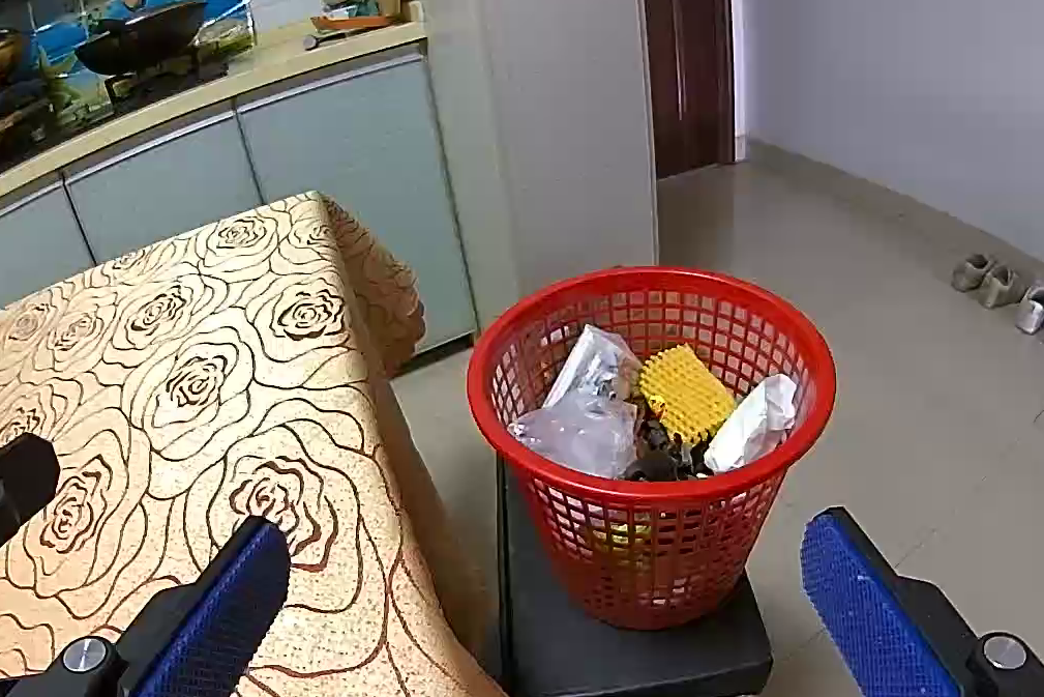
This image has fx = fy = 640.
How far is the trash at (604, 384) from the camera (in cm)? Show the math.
True size ~ 4.9 cm
Opposite edges: (565, 363), (630, 398)
Size in the image = sqrt((630 - 565)**2 + (398 - 363)**2) = 74 px
Distance from the camera = focal length * true size / size in the image = 640 * 4.9 / 74 = 42.4 cm
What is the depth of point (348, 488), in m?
0.286
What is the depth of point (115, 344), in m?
0.435
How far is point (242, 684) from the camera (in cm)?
20.3
